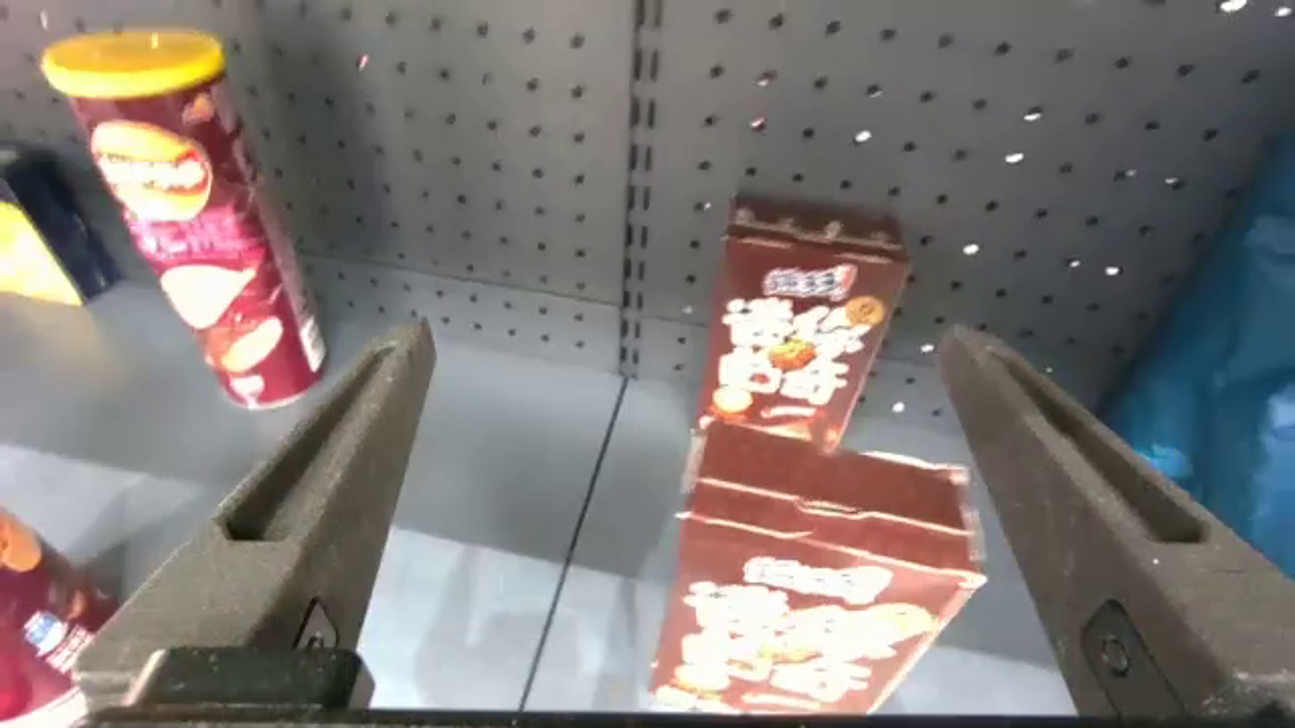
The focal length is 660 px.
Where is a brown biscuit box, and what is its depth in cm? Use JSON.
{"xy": [816, 261], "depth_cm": 33.9}
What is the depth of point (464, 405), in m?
0.45
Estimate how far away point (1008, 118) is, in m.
0.32
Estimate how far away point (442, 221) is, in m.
0.41
